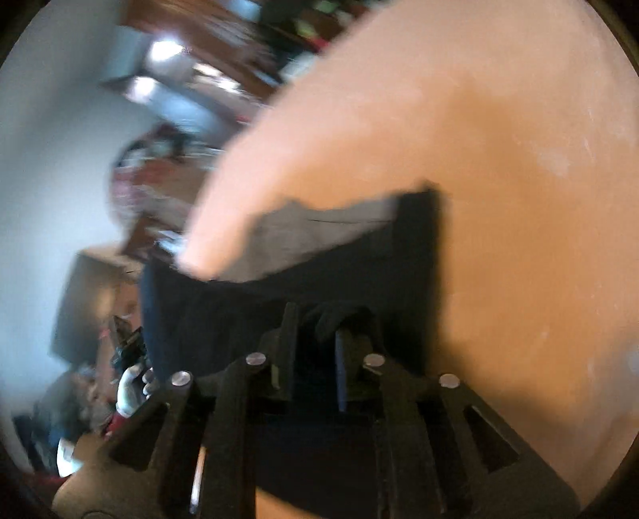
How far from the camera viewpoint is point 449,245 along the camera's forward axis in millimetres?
193

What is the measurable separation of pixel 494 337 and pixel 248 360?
0.526 feet

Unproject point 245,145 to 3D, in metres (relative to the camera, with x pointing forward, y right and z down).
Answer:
(1.102, -0.356, -0.569)

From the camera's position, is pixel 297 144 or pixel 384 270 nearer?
pixel 384 270

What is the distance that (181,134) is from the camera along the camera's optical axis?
7.237ft

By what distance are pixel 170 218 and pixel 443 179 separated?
219.1cm

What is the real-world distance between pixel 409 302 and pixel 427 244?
56 millimetres

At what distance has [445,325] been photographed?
16.9 cm

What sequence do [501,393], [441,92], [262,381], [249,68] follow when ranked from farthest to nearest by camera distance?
[249,68] → [441,92] → [501,393] → [262,381]

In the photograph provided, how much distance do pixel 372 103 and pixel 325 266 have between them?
1.050 feet

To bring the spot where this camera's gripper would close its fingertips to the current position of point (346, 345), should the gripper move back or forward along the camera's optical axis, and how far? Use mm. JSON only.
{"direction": "back", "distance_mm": 34}

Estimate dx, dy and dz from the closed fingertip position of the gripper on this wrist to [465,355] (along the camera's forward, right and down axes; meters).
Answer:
(0.018, 0.107, 0.032)

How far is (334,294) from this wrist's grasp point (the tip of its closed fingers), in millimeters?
113

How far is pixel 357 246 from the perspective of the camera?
10.21 inches

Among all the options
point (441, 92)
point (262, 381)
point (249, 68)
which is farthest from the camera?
point (249, 68)

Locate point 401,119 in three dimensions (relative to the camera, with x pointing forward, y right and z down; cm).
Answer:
(30.1, 12.2, -20.1)

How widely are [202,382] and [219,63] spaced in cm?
258.8

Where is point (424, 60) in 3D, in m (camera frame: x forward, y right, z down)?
(0.303, 0.191, -0.354)

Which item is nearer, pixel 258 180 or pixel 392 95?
pixel 392 95

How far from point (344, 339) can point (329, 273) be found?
166 millimetres

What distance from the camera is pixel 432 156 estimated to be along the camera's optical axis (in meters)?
0.239

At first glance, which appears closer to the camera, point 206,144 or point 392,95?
point 392,95

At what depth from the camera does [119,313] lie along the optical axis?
1.279m

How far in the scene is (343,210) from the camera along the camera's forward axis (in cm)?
31.0

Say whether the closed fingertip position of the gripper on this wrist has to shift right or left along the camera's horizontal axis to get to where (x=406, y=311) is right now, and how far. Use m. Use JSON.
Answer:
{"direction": "right", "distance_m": 0.071}

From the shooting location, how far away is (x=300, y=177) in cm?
46.3

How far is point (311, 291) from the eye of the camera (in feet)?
0.857
